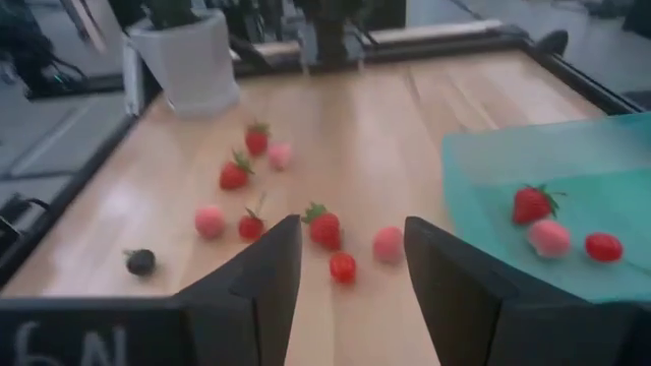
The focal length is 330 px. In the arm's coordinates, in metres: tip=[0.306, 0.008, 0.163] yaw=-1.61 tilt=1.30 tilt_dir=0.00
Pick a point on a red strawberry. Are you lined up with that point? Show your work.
Red strawberry: pixel (321, 220)
Going straight down, the gripper lands: below the picture
Offset right in the picture ≈ -0.030 m
Offset up in the picture ≈ 0.157 m
Picture right, in the arm's axes = (cos(yaw), sin(yaw)) = (cos(-1.61), sin(-1.61)) = (-0.039, -0.999)
Picture up, in the arm's axes = (-sin(yaw), cos(yaw)) = (0.999, -0.039)
Move = offset right × picture right + offset up × picture up = -0.030 × (-0.039, -0.999) + 0.157 × (0.999, -0.039) = (0.158, 0.024) m
Goal = tip + move = (0.306, 0.008) + (0.158, 0.024) = (0.464, 0.032) m
Length of the move = √(0.158² + 0.024²) = 0.160 m
Lined up (within 0.02 m)? 0.160 ≥ 0.02, so no
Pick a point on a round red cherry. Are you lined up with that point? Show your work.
Round red cherry: pixel (604, 248)
Going straight down, the gripper lands: below the picture
Offset right in the picture ≈ 0.208 m
Offset up in the picture ≈ 0.111 m
Picture right, in the arm's axes = (cos(yaw), sin(yaw)) = (cos(-1.61), sin(-1.61)) = (-0.039, -0.999)
Picture up, in the arm's axes = (-sin(yaw), cos(yaw)) = (0.999, -0.039)
Move = offset right × picture right + offset up × picture up = 0.208 × (-0.039, -0.999) + 0.111 × (0.999, -0.039) = (0.103, -0.212) m
Goal = tip + move = (0.306, 0.008) + (0.103, -0.212) = (0.409, -0.204) m
Length of the move = √(0.103² + (-0.212)²) = 0.236 m
Lined up (within 0.02 m)? 0.236 ≥ 0.02, so no
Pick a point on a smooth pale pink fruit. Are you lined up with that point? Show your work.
Smooth pale pink fruit: pixel (547, 235)
Going straight down, the gripper lands: below the picture
Offset right in the picture ≈ 0.165 m
Offset up in the picture ≈ 0.124 m
Picture right, in the arm's axes = (cos(yaw), sin(yaw)) = (cos(-1.61), sin(-1.61)) = (-0.039, -0.999)
Picture up, in the arm's axes = (-sin(yaw), cos(yaw)) = (0.999, -0.039)
Move = offset right × picture right + offset up × picture up = 0.165 × (-0.039, -0.999) + 0.124 × (0.999, -0.039) = (0.117, -0.170) m
Goal = tip + move = (0.306, 0.008) + (0.117, -0.170) = (0.423, -0.162) m
Length of the move = √(0.117² + (-0.170)²) = 0.206 m
Lined up (within 0.02 m)? 0.206 ≥ 0.02, so no
